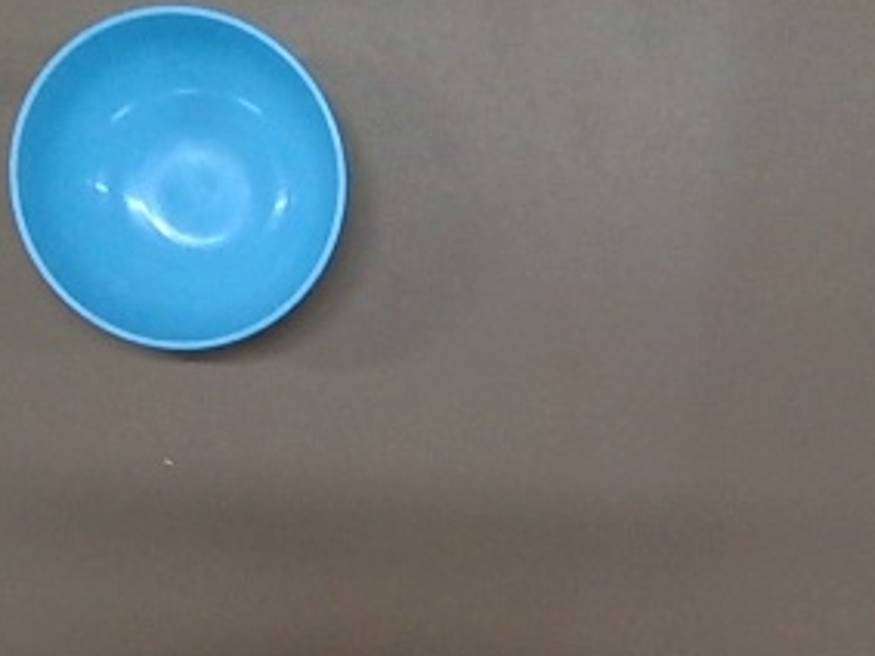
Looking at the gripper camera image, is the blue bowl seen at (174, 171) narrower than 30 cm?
Yes
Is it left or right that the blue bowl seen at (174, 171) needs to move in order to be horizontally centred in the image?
right
